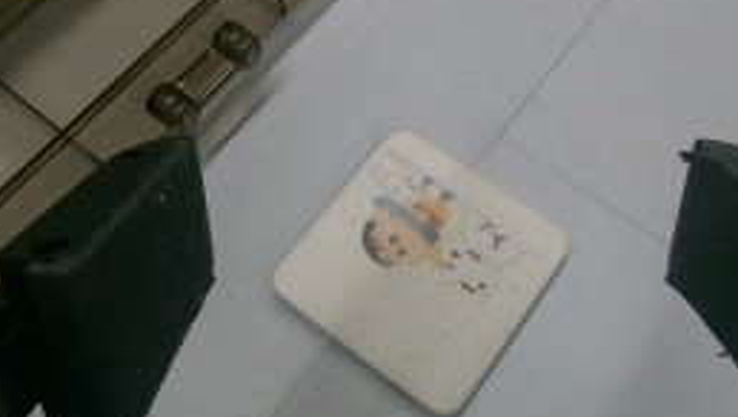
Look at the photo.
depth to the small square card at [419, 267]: 6.1 inches
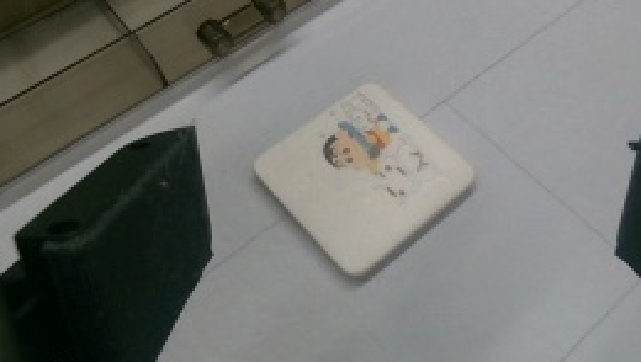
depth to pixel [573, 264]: 6.4 inches
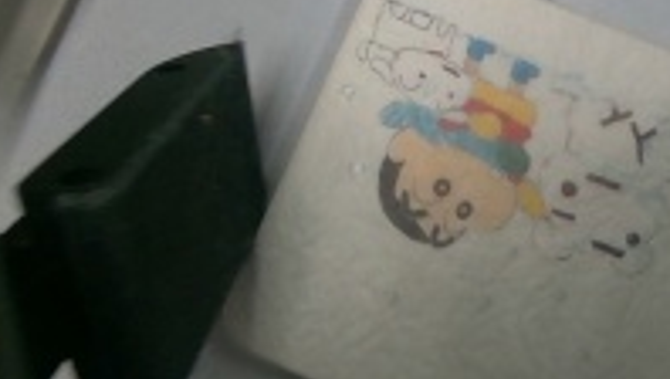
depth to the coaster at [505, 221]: 3.6 inches
